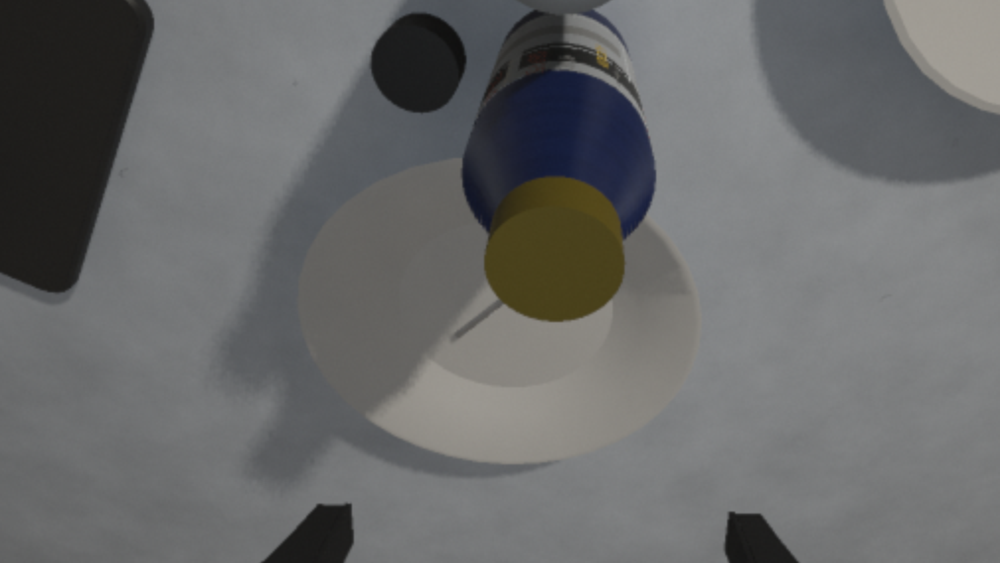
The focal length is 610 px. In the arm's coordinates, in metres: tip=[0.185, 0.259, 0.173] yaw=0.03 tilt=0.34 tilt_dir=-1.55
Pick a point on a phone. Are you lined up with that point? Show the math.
Phone: at (30, 91)
Where the gripper would land: (557, 211)
Error right in the picture ≈ -0.199 m
Error up in the picture ≈ 0.042 m
Picture right, in the arm's axes = (cos(yaw), sin(yaw)) = (cos(0.03), sin(0.03)) = (1.000, 0.030)
Picture up, in the arm's axes = (-sin(yaw), cos(yaw)) = (-0.030, 1.000)
Move = error right · picture right + error up · picture up = -0.199 · (1.000, 0.030) + 0.042 · (-0.030, 1.000) = (-0.200, 0.036) m
New position = tip + move = (0.185, 0.259) + (-0.200, 0.036) = (-0.015, 0.295) m
Distance to move = √((-0.200)² + 0.036²) = 0.203 m
Lined up (within 0.02 m)? 0.203 ≥ 0.02, so no
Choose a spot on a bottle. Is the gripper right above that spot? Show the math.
Bottle: at (560, 164)
Where the gripper would land: (557, 211)
Error right in the picture ≈ 0.001 m
Error up in the picture ≈ 0.069 m
Picture right, in the arm's axes = (cos(yaw), sin(yaw)) = (cos(0.03), sin(0.03)) = (1.000, 0.030)
Picture up, in the arm's axes = (-sin(yaw), cos(yaw)) = (-0.030, 1.000)
Move = error right · picture right + error up · picture up = 0.001 · (1.000, 0.030) + 0.069 · (-0.030, 1.000) = (-0.001, 0.069) m
New position = tip + move = (0.185, 0.259) + (-0.001, 0.069) = (0.184, 0.328) m
Distance to move = √((-0.001)² + 0.069²) = 0.069 m
Lined up (within 0.02 m)? 0.069 ≥ 0.02, so no
